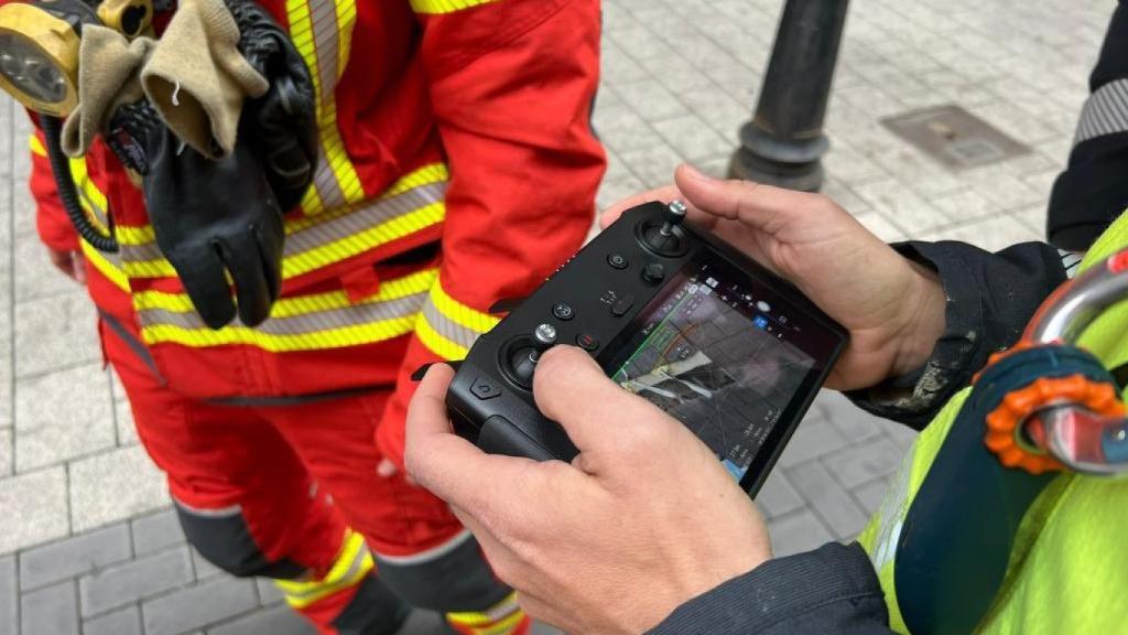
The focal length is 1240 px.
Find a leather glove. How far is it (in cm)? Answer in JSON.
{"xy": [206, 216], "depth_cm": 93.3}
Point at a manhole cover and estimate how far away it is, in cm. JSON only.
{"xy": [954, 137], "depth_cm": 285.4}
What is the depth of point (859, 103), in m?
2.992
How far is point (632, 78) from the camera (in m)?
3.037
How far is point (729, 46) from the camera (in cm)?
323.9
